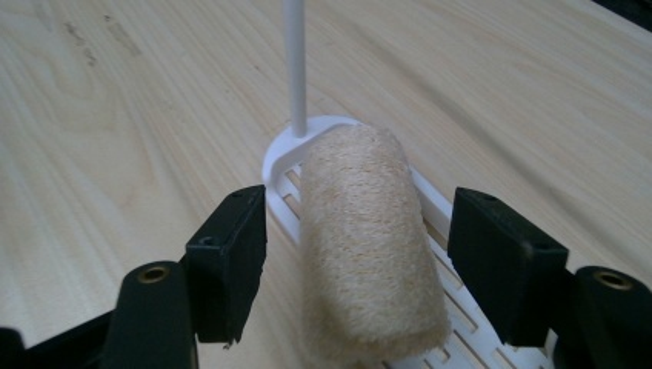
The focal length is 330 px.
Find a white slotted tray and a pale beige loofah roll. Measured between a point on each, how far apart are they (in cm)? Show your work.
White slotted tray: at (474, 349), depth ≈ 13.8 cm
Pale beige loofah roll: at (374, 311), depth ≈ 10.0 cm
Gap in the image plane ≈ 5.7 cm
Depth gap = 13.8 − 10.0 = 3.8 cm
Total distance = √(gap in the image plane² + depth gap²) = √(5.7² + 3.8²) = 6.9 cm
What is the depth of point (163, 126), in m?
0.189
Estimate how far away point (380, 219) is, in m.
0.113
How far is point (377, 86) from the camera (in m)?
0.211
